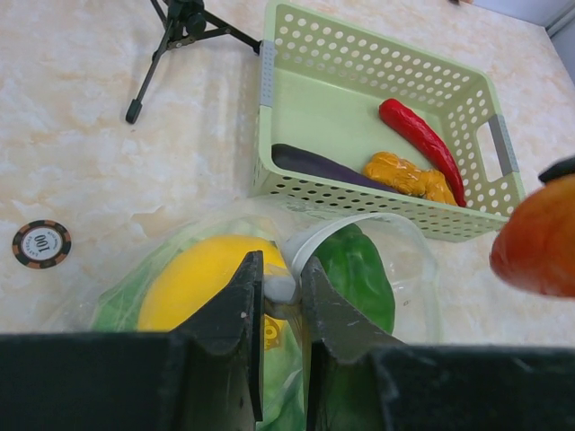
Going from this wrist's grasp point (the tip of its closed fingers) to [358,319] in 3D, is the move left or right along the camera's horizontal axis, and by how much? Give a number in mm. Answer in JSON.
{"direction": "right", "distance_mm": 17}

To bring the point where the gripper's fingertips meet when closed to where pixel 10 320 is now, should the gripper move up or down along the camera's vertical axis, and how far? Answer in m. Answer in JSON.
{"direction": "down", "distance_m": 0.055}

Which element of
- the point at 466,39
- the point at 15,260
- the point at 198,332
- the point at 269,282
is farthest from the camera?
the point at 466,39

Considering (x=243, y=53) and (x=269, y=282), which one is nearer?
(x=269, y=282)

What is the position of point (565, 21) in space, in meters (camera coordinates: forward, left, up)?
(0.819, -0.588, 0.409)

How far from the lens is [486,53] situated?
67.9 cm

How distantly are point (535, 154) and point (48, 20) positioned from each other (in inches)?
26.52

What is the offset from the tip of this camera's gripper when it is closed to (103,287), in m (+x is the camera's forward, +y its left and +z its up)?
(0.154, 0.143, -0.038)

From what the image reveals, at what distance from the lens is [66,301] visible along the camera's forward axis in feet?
0.951

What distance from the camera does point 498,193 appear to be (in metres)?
0.433

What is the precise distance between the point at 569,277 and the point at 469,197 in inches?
13.89

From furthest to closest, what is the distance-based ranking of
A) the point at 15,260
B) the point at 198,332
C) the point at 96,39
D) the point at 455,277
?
the point at 455,277 > the point at 96,39 > the point at 15,260 > the point at 198,332

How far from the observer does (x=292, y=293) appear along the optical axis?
121 mm

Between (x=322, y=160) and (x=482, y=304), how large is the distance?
0.824 ft

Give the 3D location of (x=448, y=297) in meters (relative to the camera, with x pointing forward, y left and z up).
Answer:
(0.428, -0.178, -0.091)

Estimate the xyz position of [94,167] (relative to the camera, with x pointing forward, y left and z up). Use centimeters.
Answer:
(33.9, 17.0, 4.2)

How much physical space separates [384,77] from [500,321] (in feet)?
1.051

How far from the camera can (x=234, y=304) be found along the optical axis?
0.094 metres

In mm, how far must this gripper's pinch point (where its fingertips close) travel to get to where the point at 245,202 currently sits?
223

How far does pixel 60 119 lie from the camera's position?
1.131 ft

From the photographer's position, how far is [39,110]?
34.1cm

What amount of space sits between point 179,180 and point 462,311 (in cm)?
33.2

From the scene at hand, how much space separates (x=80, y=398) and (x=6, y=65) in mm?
424

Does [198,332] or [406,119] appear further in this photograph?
[406,119]

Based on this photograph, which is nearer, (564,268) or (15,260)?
(564,268)

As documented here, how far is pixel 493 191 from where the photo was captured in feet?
1.460

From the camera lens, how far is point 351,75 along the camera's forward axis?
480 millimetres
